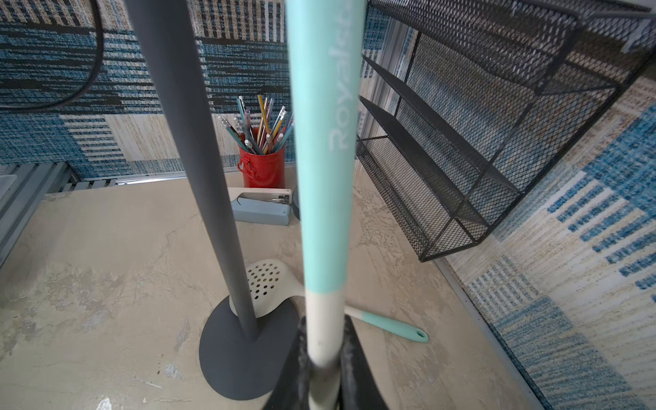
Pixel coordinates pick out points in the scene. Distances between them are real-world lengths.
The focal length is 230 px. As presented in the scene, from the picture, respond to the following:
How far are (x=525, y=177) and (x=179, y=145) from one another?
16.01 inches

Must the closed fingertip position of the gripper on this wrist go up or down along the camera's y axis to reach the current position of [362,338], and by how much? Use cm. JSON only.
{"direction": "down", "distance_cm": 14.4}

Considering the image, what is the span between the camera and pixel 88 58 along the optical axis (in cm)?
40.8

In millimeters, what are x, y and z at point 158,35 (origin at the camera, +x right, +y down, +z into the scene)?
(-60, -56, 82)

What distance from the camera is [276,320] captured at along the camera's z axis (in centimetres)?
35.1

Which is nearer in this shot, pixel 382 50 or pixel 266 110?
pixel 266 110

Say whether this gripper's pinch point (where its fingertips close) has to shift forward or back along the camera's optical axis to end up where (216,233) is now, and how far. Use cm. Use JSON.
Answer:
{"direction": "forward", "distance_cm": 6.4}

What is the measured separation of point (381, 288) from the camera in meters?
0.41

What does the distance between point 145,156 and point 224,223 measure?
55.0cm

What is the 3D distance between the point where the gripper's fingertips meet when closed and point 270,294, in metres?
0.26

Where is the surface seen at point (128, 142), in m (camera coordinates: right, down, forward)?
(-0.444, -0.128, 0.521)

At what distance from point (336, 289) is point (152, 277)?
1.404 feet

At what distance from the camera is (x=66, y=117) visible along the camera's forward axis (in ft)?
1.50

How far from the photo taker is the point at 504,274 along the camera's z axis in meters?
0.38

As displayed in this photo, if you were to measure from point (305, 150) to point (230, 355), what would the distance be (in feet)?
1.17

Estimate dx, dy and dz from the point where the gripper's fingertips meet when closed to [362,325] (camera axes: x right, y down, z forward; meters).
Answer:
(0.060, 0.131, 0.273)

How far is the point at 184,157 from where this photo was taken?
0.12 meters

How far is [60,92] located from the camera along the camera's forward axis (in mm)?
428

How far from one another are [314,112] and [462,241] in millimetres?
435

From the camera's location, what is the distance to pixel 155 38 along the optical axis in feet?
0.27

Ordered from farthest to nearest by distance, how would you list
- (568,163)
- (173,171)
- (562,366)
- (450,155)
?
(173,171), (450,155), (562,366), (568,163)

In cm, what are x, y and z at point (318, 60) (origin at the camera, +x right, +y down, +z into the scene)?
(-0.1, -2.4, 4.1)

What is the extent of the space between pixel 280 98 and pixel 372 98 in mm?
246

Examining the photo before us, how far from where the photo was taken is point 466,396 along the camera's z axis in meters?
0.32

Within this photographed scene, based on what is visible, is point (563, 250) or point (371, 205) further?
point (371, 205)

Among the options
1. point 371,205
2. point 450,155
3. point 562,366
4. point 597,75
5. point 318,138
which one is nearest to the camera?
point 318,138

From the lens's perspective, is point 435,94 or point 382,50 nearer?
point 435,94
